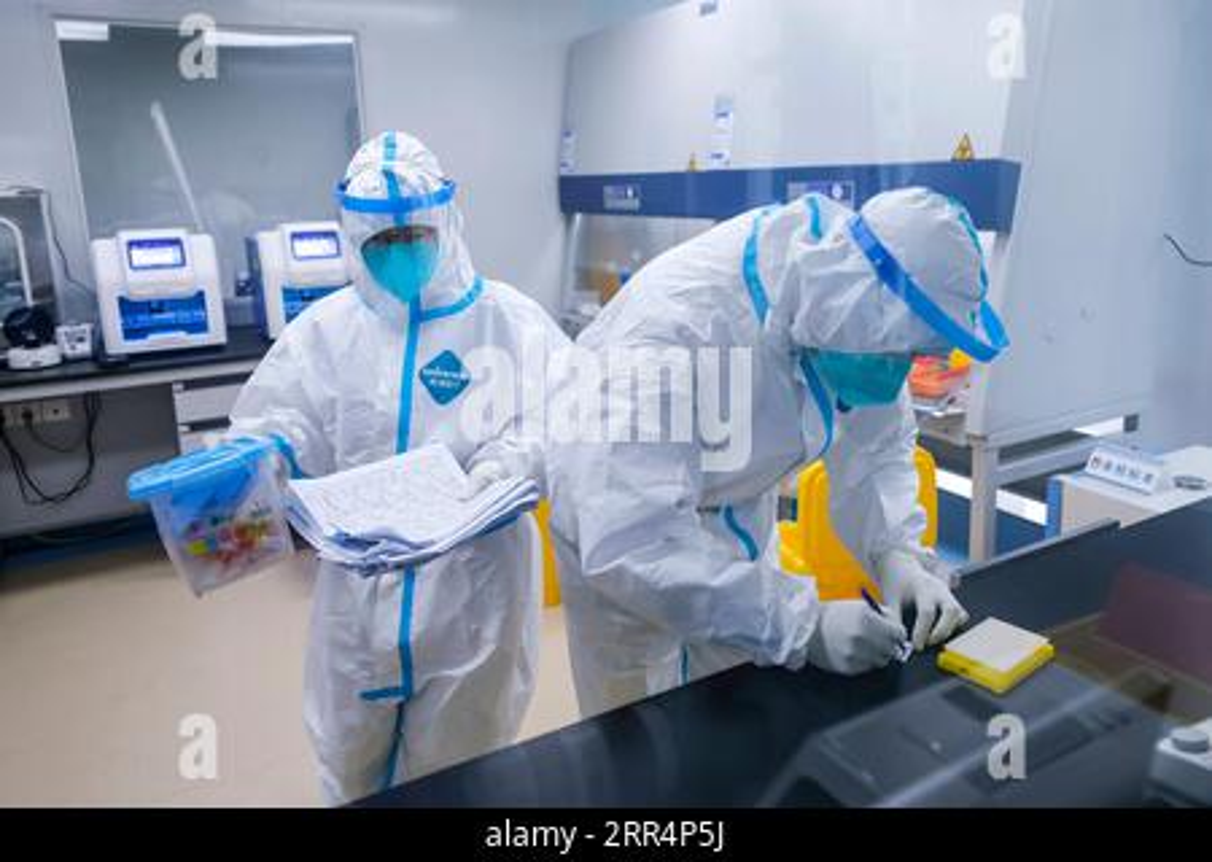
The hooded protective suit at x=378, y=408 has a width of 0.55 m.
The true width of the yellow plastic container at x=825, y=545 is 0.39 m.
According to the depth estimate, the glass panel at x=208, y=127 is 4.21 m from the camera.
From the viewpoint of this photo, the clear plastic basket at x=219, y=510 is 1.96 m away.
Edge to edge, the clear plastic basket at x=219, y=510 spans 0.27 m.
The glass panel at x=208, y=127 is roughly 0.98 m across.
